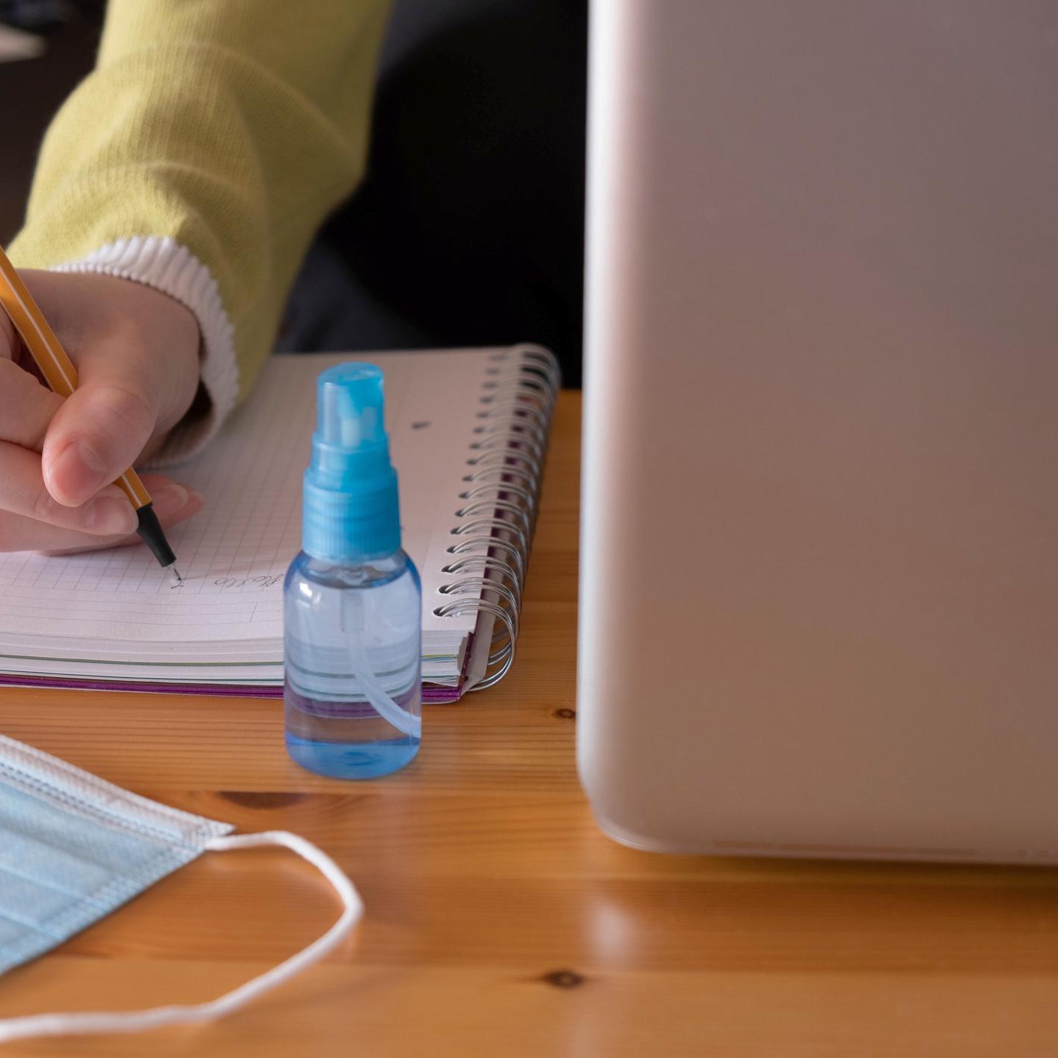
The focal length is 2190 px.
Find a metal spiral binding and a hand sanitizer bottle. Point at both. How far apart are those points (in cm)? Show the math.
Metal spiral binding: pixel (500, 498), depth ≈ 61.2 cm
Hand sanitizer bottle: pixel (353, 595), depth ≈ 49.2 cm
Gap across the image ≈ 4.9 cm
Depth gap = 61.2 - 49.2 = 12.0 cm
Distance = √(gap across the image² + depth gap²) = √(4.9² + 12.0²) = 13.0 cm
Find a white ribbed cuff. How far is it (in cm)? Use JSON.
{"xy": [205, 310], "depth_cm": 65.5}
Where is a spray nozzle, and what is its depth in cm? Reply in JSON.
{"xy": [349, 470], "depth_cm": 46.7}
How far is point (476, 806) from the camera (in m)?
0.50
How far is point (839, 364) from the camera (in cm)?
42.4
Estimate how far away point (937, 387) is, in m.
0.42
